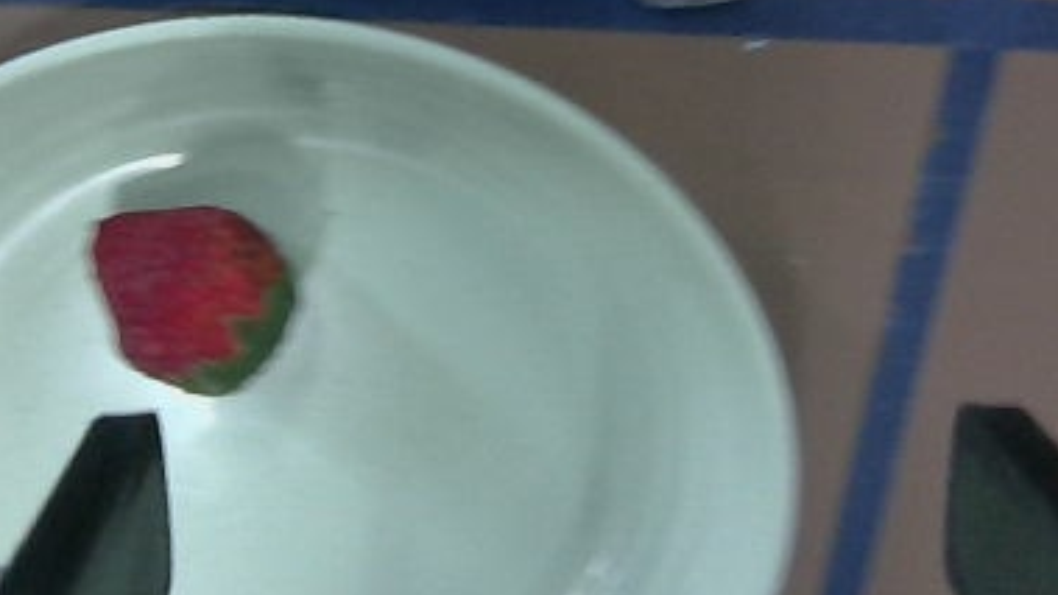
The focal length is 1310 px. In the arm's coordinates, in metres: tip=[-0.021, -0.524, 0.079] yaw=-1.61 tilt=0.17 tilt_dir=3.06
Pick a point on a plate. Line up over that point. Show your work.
Plate: pixel (484, 523)
Going straight down, the gripper lands at: (538, 197)
Gap right in the image ~ -0.010 m
Gap up in the image ~ -0.071 m
Image right, in the arm's axes = (cos(yaw), sin(yaw)) = (cos(-1.61), sin(-1.61)) = (-0.039, -0.999)
Image up, in the arm's axes = (-sin(yaw), cos(yaw)) = (0.999, -0.039)
Move = gap right * image right + gap up * image up = -0.010 * (-0.039, -0.999) + (-0.071) * (0.999, -0.039) = (-0.071, 0.013) m
Goal = tip + move = (-0.021, -0.524) + (-0.071, 0.013) = (-0.092, -0.511) m
Distance to move = sqrt((-0.071)**2 + 0.013**2) = 0.072 m
Already lined up (within 0.02 m)? 0.072 >= 0.02, so no
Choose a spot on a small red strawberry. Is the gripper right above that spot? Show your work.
Small red strawberry: pixel (199, 291)
Going straight down, the gripper lands at: (538, 197)
Gap right in the image ~ -0.059 m
Gap up in the image ~ -0.015 m
Image right, in the arm's axes = (cos(yaw), sin(yaw)) = (cos(-1.61), sin(-1.61)) = (-0.039, -0.999)
Image up, in the arm's axes = (-sin(yaw), cos(yaw)) = (0.999, -0.039)
Move = gap right * image right + gap up * image up = -0.059 * (-0.039, -0.999) + (-0.015) * (0.999, -0.039) = (-0.013, 0.060) m
Goal = tip + move = (-0.021, -0.524) + (-0.013, 0.060) = (-0.034, -0.464) m
Distance to move = sqrt((-0.013)**2 + 0.060**2) = 0.061 m
Lined up (within 0.02 m)? 0.061 >= 0.02, so no
